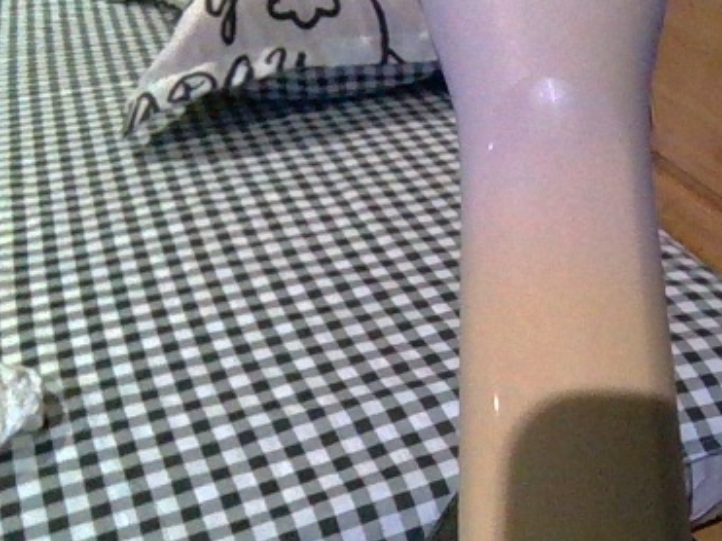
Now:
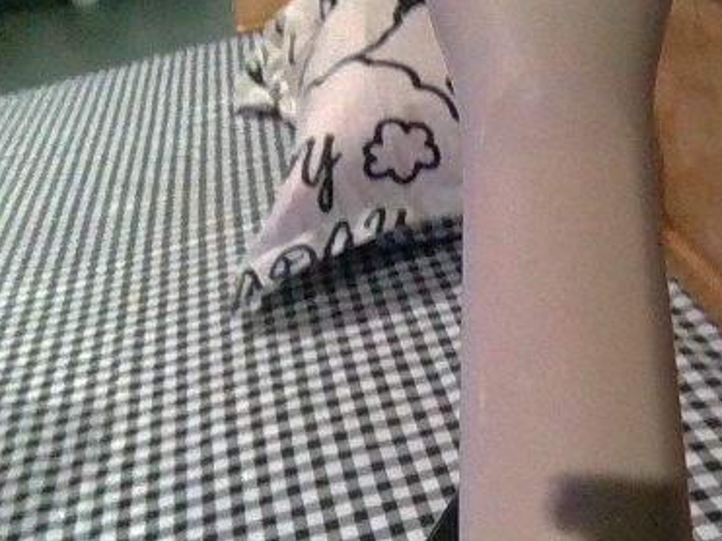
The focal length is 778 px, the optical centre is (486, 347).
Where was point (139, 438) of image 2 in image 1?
[29, 237]
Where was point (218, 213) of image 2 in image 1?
[91, 72]
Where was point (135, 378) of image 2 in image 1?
[16, 191]
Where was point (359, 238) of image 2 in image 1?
[259, 72]
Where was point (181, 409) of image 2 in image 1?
[75, 214]
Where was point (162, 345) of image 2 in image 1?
[44, 167]
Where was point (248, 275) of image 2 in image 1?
[144, 98]
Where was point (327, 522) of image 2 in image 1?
[244, 291]
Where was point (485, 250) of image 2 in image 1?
moved
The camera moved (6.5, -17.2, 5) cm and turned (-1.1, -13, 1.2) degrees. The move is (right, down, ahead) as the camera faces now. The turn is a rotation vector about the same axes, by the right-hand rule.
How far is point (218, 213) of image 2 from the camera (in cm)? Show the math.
In image 1: (91, 72)
Lens distortion: small
Without the rotation = (91, 72) rotated by (1.1, 13, -1.2) degrees = (286, 84)
Shift in y = 84 − 213 = -129 px
Pixels from centre = 84 − 347 = -263 px
Depth = (focal length × move down − pixels from centre × move ahead) ÷ shift = (778 × (-17.2) − (-263) × 5) ÷ (-129) = (-13381.6 − (-1315)) ÷ (-129) = -12066.6 ÷ (-129) = 93.5 cm
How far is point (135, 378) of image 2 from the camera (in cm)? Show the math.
In image 1: (16, 191)
Lens distortion: small
Without the rotation = (16, 191) rotated by (1.1, 13, -1.2) degrees = (227, 199)
Shift in y = 199 − 378 = -179 px
Pixels from centre = 199 − 347 = -148 px
Depth = (focal length × move down − pixels from centre × move ahead) ÷ shift = (778 × (-17.2) − (-148) × 5) ÷ (-179) = (-13381.6 − (-740)) ÷ (-179) = -12641.6 ÷ (-179) = 70.6 cm
